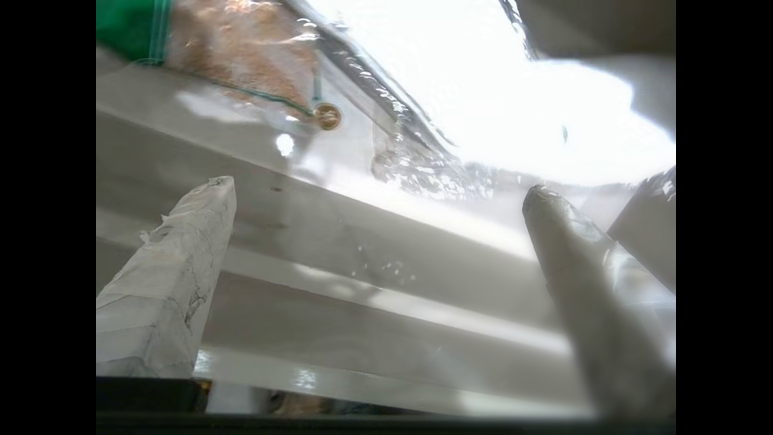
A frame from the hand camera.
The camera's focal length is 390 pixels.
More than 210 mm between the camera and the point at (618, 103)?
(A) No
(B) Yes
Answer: (B) Yes
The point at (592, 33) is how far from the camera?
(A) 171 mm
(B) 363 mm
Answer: (B) 363 mm
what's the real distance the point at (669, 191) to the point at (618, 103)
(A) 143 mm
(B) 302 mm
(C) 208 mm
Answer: (A) 143 mm
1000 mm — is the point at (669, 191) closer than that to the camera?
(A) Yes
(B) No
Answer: (A) Yes
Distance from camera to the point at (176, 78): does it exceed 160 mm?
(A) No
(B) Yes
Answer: (B) Yes
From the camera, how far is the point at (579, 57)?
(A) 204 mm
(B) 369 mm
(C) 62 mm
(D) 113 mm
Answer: (B) 369 mm
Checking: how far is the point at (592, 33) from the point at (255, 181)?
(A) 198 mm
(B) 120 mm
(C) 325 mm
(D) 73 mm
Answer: (C) 325 mm
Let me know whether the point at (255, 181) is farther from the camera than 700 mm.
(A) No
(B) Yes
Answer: (A) No
